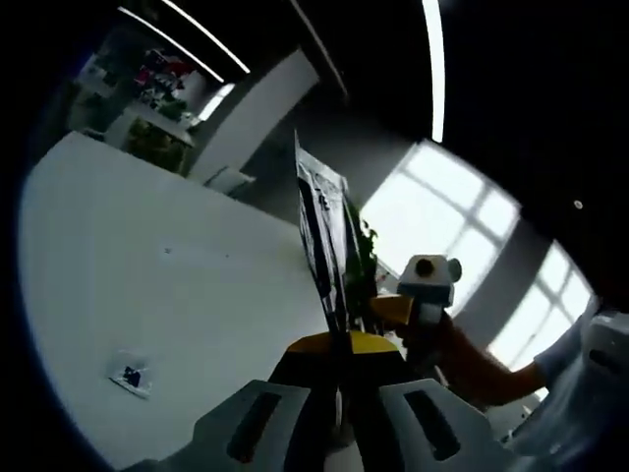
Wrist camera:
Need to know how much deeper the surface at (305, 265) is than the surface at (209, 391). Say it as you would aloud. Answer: seventy-eight centimetres
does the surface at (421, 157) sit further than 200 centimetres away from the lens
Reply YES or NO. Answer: YES
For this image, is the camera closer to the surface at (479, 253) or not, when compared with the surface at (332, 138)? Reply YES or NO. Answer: YES
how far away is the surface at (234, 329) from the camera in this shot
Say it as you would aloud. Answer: thirty-three centimetres
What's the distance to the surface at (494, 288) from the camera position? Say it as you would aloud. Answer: one hundred eighty-five centimetres
